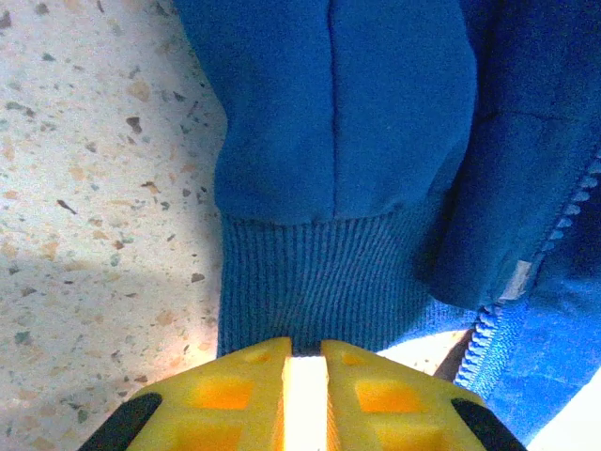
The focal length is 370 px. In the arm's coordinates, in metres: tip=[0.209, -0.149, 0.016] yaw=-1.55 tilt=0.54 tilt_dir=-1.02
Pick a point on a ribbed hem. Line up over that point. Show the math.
Ribbed hem: pixel (343, 281)
Where the gripper would land: (305, 359)
Error right in the picture ≈ 0.006 m
Error up in the picture ≈ 0.023 m
Picture right, in the arm's axes = (cos(yaw), sin(yaw)) = (cos(-1.55), sin(-1.55)) = (0.021, -1.000)
Picture up, in the arm's axes = (-sin(yaw), cos(yaw)) = (1.000, 0.021)
Move = error right × picture right + error up × picture up = 0.006 × (0.021, -1.000) + 0.023 × (1.000, 0.021) = (0.023, -0.006) m
New position = tip + move = (0.209, -0.149) + (0.023, -0.006) = (0.232, -0.155) m
Distance to move = √(0.023² + (-0.006)²) = 0.024 m
Lined up before the move (within 0.02 m)? 0.024 ≥ 0.02, so no
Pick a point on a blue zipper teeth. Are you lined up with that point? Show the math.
Blue zipper teeth: pixel (489, 315)
Where the gripper would land: (305, 359)
Error right in the picture ≈ 0.050 m
Error up in the picture ≈ 0.008 m
Picture right, in the arm's axes = (cos(yaw), sin(yaw)) = (cos(-1.55), sin(-1.55)) = (0.021, -1.000)
Picture up, in the arm's axes = (-sin(yaw), cos(yaw)) = (1.000, 0.021)
Move = error right × picture right + error up × picture up = 0.050 × (0.021, -1.000) + 0.008 × (1.000, 0.021) = (0.009, -0.050) m
New position = tip + move = (0.209, -0.149) + (0.009, -0.050) = (0.218, -0.199) m
Distance to move = √(0.009² + (-0.050)²) = 0.051 m
Lined up (within 0.02 m)? 0.051 ≥ 0.02, so no
